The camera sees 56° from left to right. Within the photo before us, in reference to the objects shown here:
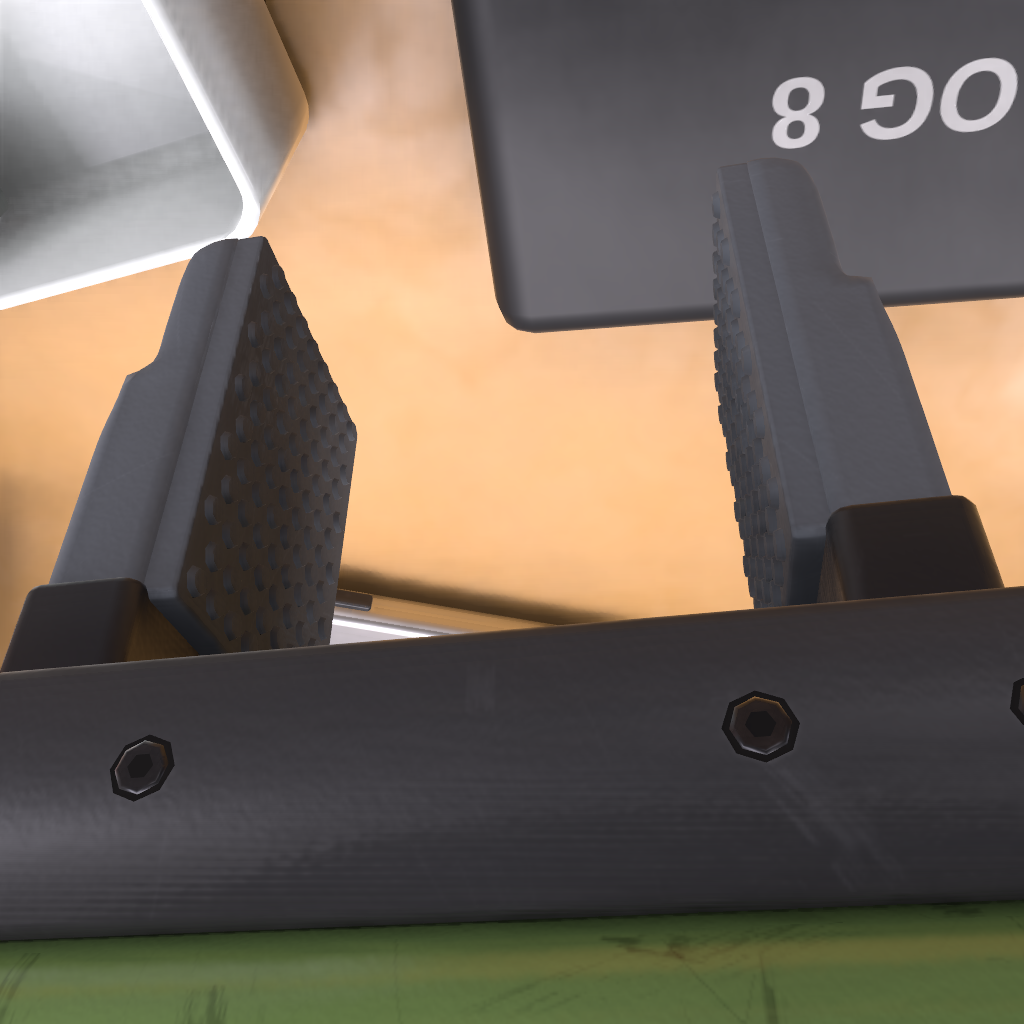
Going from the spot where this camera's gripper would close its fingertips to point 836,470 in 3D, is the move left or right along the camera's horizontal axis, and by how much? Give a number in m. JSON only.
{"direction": "right", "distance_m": 0.027}

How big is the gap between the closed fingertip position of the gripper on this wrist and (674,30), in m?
0.069

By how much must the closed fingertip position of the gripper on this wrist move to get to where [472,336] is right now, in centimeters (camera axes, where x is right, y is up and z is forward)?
(-1.0, 2.0, 12.3)

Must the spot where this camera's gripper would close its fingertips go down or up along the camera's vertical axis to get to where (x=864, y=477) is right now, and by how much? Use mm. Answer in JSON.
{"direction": "down", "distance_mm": 23}

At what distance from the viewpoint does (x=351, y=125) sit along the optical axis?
21.5cm

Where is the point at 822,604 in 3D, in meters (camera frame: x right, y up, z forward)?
(0.022, -0.006, 0.067)

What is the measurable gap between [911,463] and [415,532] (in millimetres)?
232

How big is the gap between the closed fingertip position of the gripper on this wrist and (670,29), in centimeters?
6.8

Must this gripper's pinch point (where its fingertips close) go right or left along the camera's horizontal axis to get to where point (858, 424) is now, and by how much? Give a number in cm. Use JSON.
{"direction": "right", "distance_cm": 3.0}

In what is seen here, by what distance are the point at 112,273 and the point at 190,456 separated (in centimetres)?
10.8

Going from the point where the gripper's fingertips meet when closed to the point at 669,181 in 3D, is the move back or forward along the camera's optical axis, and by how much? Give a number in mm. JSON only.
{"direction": "forward", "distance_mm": 50}

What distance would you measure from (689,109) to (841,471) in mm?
112

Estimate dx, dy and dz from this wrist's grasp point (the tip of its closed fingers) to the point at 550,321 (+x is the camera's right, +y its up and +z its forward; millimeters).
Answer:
(8, 14, 73)

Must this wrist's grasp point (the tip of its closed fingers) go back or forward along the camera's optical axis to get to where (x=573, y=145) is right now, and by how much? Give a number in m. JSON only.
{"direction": "forward", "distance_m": 0.046}

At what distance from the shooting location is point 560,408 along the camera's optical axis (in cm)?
26.6

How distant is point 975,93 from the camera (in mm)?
165

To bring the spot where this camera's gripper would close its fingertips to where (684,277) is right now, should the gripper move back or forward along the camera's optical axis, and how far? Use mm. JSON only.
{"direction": "forward", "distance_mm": 63}

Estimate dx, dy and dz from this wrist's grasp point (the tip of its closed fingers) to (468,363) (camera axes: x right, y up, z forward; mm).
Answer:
(-12, 14, 129)

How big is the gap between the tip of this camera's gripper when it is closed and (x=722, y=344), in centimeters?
2.9

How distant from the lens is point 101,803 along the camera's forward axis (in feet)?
0.222
